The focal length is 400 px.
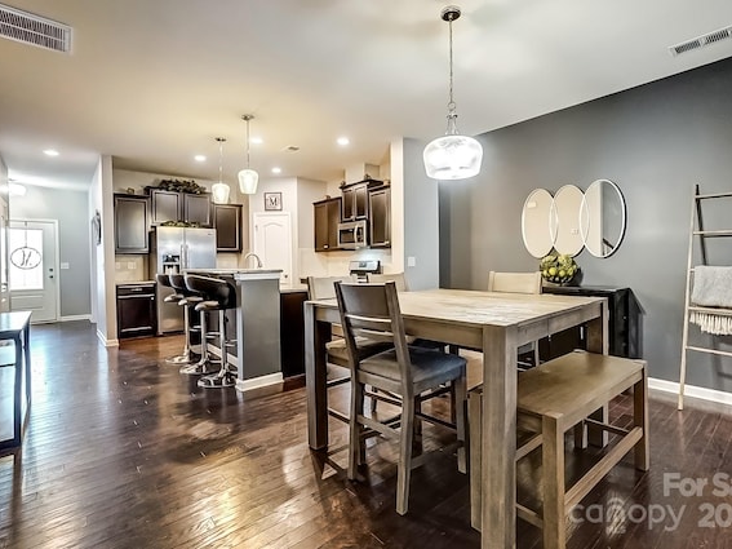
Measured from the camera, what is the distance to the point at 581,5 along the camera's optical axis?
233cm

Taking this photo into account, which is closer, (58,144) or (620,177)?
(620,177)

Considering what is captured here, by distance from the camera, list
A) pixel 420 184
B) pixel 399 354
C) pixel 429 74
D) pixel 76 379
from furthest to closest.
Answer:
pixel 420 184 > pixel 76 379 > pixel 429 74 > pixel 399 354

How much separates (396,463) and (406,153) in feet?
12.0

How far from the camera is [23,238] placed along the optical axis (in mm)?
8083

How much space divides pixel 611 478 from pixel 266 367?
265 cm

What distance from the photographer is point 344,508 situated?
184cm

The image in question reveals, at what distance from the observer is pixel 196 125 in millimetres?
4454

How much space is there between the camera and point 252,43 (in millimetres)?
2753

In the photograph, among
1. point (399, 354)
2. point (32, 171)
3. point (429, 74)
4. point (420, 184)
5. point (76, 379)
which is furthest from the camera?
point (32, 171)

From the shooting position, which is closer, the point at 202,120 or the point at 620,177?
the point at 620,177

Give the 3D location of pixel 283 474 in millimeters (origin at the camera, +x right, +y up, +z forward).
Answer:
(-434, -1060, 2153)

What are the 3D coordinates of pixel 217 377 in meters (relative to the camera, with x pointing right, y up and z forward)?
(-1.38, -0.97, 3.83)

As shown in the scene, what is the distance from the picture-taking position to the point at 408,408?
1800 mm

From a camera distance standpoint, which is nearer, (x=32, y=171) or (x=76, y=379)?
(x=76, y=379)

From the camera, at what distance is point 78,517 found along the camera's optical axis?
1.84 m

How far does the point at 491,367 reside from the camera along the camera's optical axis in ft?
4.90

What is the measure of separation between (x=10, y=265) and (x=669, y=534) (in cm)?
1019

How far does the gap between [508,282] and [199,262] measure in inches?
207

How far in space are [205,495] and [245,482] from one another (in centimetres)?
19

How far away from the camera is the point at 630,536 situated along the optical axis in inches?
62.8

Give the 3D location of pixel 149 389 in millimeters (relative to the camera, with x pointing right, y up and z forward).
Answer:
(-1932, -1027, 3687)

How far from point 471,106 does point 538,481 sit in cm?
328
